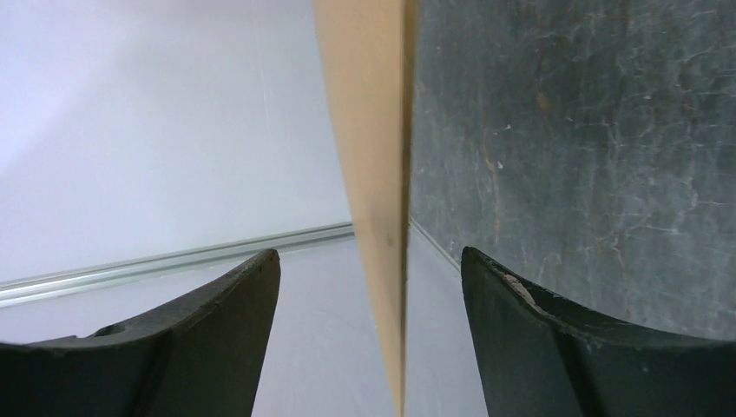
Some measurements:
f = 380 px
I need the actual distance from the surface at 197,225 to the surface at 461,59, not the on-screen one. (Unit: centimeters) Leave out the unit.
55.1

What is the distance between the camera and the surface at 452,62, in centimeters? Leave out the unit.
50.6

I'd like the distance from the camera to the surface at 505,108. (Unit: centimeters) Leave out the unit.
42.1

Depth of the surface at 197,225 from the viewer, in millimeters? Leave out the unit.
712

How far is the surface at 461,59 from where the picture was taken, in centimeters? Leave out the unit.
48.5

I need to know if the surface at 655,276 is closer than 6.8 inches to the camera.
Nope.

